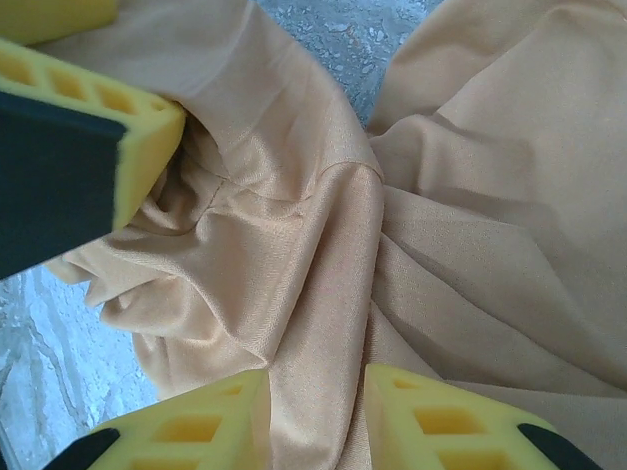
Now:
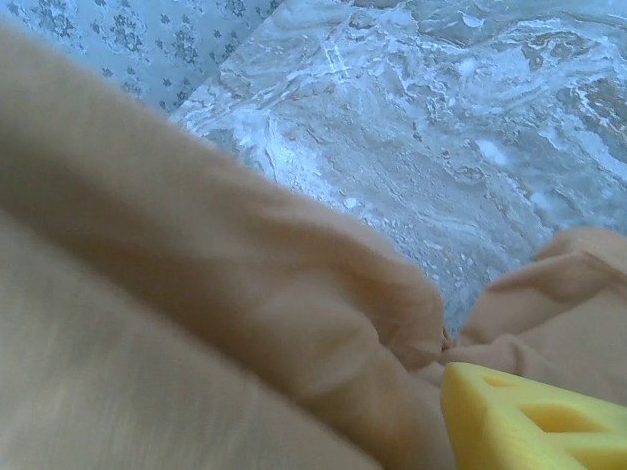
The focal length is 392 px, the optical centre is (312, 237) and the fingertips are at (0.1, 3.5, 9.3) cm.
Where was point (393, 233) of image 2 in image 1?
[289, 25]
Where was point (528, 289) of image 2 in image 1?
[443, 46]
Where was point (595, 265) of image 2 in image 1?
out of view
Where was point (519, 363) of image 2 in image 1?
[420, 149]
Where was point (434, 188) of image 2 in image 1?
out of view
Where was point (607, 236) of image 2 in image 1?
out of view
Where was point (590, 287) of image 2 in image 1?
[524, 18]
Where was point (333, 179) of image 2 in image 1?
out of view
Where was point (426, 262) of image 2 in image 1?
[328, 52]
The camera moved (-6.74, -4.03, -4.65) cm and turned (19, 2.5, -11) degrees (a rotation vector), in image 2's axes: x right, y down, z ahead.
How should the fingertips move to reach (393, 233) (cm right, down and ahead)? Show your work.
Same point in image 1: (289, 25)
Lens distortion: small
With the camera's turn undone = (289, 25) rotated by (-19, -2.5, 11) degrees = (300, 169)
Disparity in x = 300 − 393 = -93 px
Pixels from centre = 300 − 312 = -12 px
Depth = (focal length × move right − pixels from centre × move ahead) / disparity = (392 × (-6.74) − (-12) × (-4.65)) / (-93) = (-2642.08 − 55.8) / (-93) = -2697.88 / (-93) = 29.0 cm
Right of the camera = (x − centre x) × depth / focal length = (393 − 312) × 29.0 / 392 = 6.0 cm
Down from the camera = (y − centre y) × depth / focal length = (233 − 237) × 29.0 / 392 = -0.3 cm
Offset = (right, down, depth) − fingertips = (6.0, -0.3, 29.0) − (0.1, 3.5, 9.3) = (5.9, -3.8, 19.7) cm
Would closing now pinch that exact spot? no
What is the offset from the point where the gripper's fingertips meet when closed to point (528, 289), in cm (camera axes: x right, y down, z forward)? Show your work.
Same point in image 1: (443, 46)
Lens distortion: small
With the camera's turn undone = (443, 46) rotated by (-19, -2.5, 11) degrees = (433, 213)
Disparity in x = 433 − 528 = -95 px
Pixels from centre = 433 − 312 = 121 px
Depth = (focal length × move right − pixels from centre × move ahead) / disparity = (392 × (-6.74) − 121 × (-4.65)) / (-95) = (-2642.08 − (-562.65)) / (-95) = -2079.43 / (-95) = 21.9 cm
Right of the camera = (x − centre x) × depth / focal length = (528 − 312) × 21.9 / 392 = 12.1 cm
Down from the camera = (y − centre y) × depth / focal length = (289 − 237) × 21.9 / 392 = 2.9 cm
Offset = (right, down, depth) − fingertips = (12.1, 2.9, 21.9) − (0.1, 3.5, 9.3) = (12.0, -0.6, 12.6) cm
Would closing now pinch that exact spot? no
